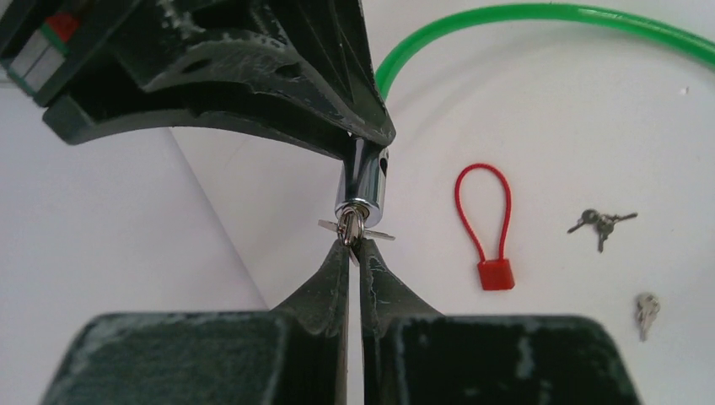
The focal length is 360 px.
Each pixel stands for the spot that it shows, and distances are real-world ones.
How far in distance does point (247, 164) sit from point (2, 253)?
1.099 feet

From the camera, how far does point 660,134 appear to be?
306 mm

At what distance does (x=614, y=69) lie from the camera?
0.314 metres

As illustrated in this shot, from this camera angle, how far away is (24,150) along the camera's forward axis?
0.542m

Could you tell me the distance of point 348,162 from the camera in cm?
16.4

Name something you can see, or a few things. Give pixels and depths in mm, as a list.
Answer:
- key (350,226): 147 mm

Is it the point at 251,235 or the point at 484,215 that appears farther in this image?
the point at 251,235

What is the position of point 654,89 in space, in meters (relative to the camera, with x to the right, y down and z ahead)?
(0.249, -0.097, 0.302)

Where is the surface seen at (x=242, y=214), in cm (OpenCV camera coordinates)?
(-20.7, 1.9, 64.2)

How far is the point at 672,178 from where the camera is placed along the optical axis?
308 millimetres

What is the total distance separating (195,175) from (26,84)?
648 millimetres

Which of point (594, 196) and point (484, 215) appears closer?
point (594, 196)

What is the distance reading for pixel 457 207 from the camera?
41.7 centimetres

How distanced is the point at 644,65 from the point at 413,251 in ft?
0.969

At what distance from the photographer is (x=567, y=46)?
0.329 m

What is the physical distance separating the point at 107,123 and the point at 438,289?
16.39 inches

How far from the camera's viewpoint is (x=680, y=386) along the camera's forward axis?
33.7 centimetres

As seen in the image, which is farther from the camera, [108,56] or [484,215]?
[484,215]
